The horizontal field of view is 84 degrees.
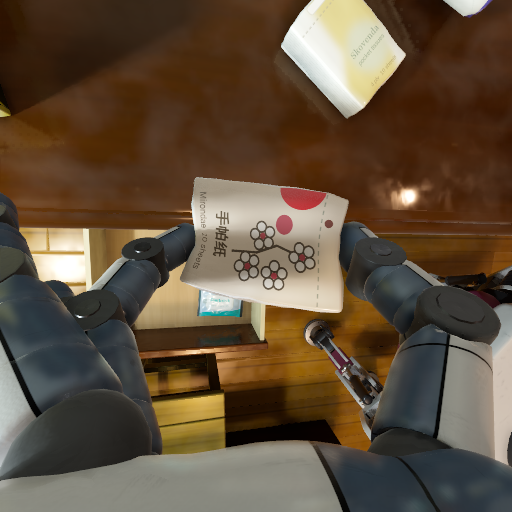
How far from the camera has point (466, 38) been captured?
240mm

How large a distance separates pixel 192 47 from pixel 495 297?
0.66 metres

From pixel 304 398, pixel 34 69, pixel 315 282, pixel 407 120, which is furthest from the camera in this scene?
pixel 304 398

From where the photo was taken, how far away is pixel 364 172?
238 millimetres

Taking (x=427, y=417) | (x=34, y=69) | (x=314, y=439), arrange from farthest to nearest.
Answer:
1. (x=314, y=439)
2. (x=34, y=69)
3. (x=427, y=417)

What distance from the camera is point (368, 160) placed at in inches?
9.35

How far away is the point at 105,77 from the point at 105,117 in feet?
0.08

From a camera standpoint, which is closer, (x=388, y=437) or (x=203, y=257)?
(x=388, y=437)

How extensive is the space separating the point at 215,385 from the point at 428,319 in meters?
0.73

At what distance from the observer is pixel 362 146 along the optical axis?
0.23 meters

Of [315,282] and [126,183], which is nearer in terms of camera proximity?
[315,282]

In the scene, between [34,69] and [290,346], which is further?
[290,346]

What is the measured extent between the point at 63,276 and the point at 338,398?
101.8cm

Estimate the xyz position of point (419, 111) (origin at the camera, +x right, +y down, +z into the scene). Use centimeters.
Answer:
(13.9, -12.3, 24.1)

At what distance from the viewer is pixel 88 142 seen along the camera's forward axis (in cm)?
19.2

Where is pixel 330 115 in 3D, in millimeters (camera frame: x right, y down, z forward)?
(59, -111, 225)

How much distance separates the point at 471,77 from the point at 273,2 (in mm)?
182

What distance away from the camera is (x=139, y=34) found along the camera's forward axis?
0.622ft

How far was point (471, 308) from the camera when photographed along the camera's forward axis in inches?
3.33

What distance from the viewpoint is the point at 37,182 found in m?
0.19

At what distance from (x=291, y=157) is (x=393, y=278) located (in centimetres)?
15.2

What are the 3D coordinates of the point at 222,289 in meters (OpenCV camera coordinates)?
(-0.014, 0.014, 0.122)

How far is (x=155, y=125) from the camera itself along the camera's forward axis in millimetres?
199
